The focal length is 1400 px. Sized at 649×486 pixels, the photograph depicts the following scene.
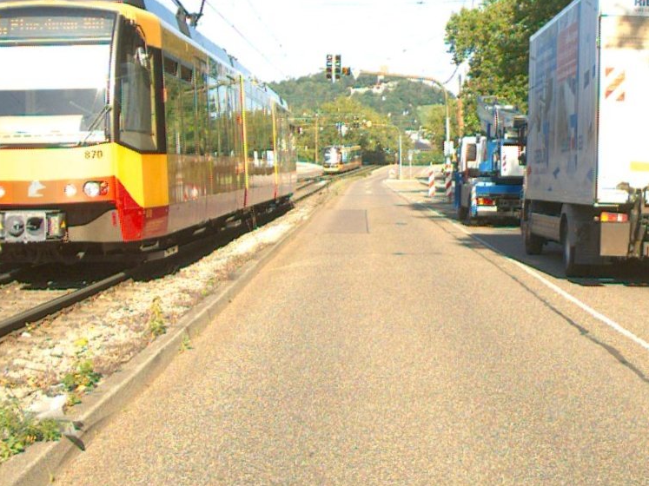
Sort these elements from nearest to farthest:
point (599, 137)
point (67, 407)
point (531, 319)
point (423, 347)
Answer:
point (67, 407), point (423, 347), point (531, 319), point (599, 137)

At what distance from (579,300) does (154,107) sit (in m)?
6.07

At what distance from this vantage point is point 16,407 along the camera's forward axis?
8632mm

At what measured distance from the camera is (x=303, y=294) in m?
16.6

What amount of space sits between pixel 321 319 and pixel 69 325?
8.04 feet

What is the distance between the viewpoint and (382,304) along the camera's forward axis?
15498 millimetres

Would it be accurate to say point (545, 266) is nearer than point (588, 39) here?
No

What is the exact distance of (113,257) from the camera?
18961mm

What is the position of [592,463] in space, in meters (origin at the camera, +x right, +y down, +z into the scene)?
(1.38, 1.08, 7.23)

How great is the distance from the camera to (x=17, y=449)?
6978 millimetres

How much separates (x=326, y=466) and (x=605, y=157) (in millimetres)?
10925

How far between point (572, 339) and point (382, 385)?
327 cm

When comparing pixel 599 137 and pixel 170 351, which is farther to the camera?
pixel 599 137

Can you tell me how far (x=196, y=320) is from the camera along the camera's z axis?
1285 centimetres

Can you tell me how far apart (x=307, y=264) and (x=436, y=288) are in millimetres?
4450

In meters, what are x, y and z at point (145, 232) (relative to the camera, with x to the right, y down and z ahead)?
(-2.23, -0.14, 17.69)

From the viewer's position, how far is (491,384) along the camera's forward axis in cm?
995

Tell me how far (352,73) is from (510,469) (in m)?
57.3

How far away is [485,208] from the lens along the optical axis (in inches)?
1455

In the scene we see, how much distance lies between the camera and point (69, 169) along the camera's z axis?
55.4 ft

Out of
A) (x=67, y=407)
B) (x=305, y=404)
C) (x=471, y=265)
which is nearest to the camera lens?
(x=67, y=407)

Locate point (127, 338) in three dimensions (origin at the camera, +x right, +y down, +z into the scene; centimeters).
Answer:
(-164, 75, 1181)

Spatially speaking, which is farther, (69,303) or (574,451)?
(69,303)
